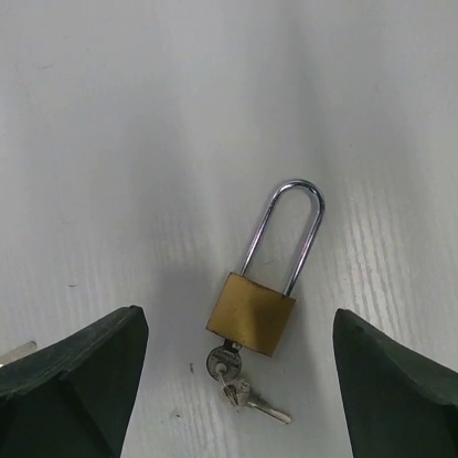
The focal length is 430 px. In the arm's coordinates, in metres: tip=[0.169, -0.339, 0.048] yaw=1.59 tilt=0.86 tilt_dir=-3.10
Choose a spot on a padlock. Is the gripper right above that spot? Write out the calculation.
Padlock: at (249, 313)
Where the gripper would land: (241, 306)
Error right in the picture ≈ 0.004 m
Error up in the picture ≈ -0.003 m
Picture right, in the arm's axes = (cos(yaw), sin(yaw)) = (cos(1.59), sin(1.59)) = (-0.019, 1.000)
Picture up, in the arm's axes = (-sin(yaw), cos(yaw)) = (-1.000, -0.019)
Move = error right · picture right + error up · picture up = 0.004 · (-0.019, 1.000) + (-0.003) · (-1.000, -0.019) = (0.003, 0.004) m
Goal = tip + move = (0.169, -0.339) + (0.003, 0.004) = (0.172, -0.335) m
Distance to move = √(0.003² + 0.004²) = 0.005 m
Lined up (within 0.02 m)? 0.005 < 0.02, so yes
